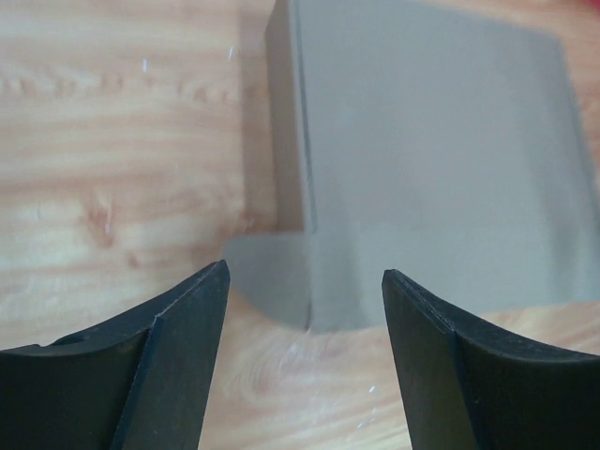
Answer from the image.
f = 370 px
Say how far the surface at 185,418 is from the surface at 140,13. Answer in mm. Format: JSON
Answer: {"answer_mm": 281}
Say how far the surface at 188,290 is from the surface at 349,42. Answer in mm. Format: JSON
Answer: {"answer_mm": 207}
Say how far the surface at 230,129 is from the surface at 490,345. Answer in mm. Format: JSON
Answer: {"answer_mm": 239}
